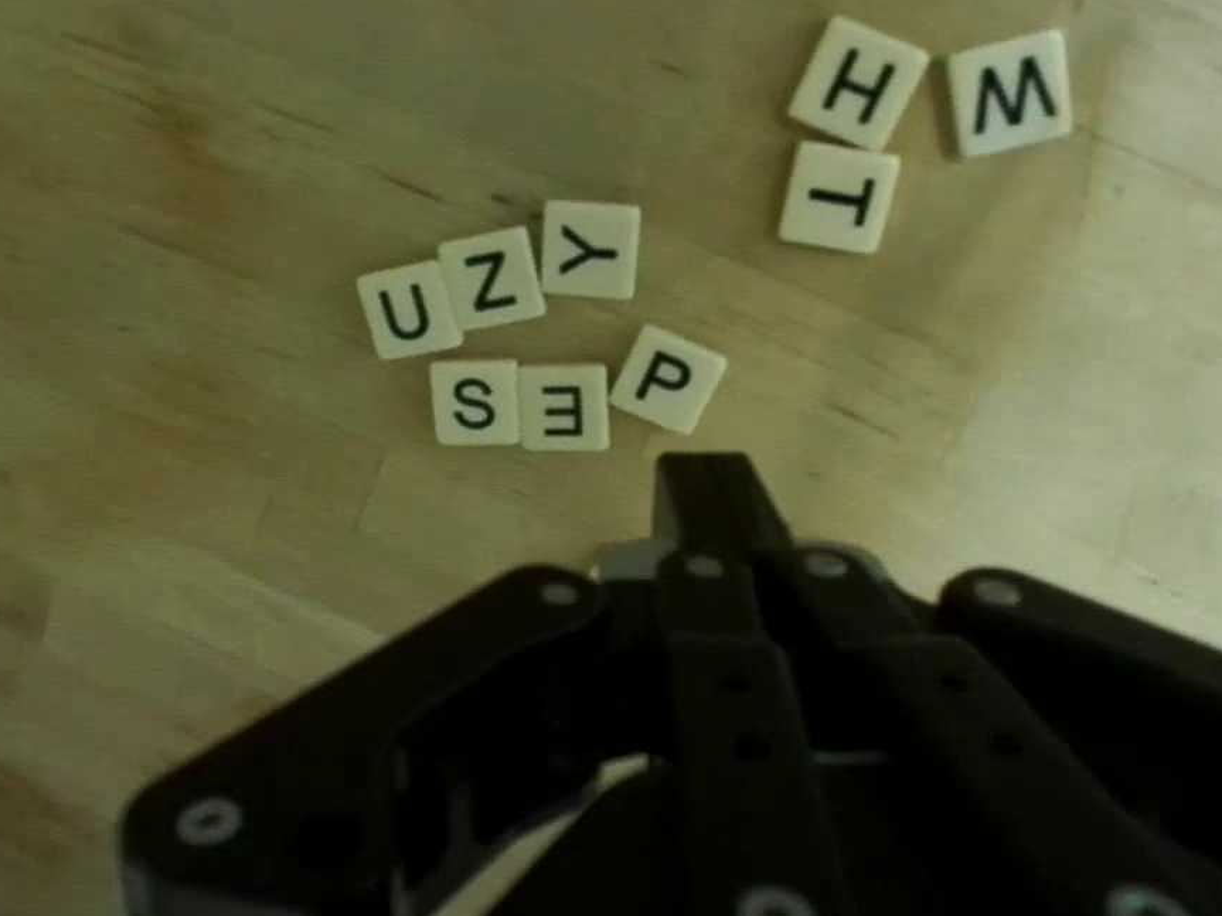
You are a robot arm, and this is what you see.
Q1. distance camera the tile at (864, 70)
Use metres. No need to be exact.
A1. Approx. 0.19 m

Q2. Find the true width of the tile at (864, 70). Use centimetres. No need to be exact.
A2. Approx. 2 cm

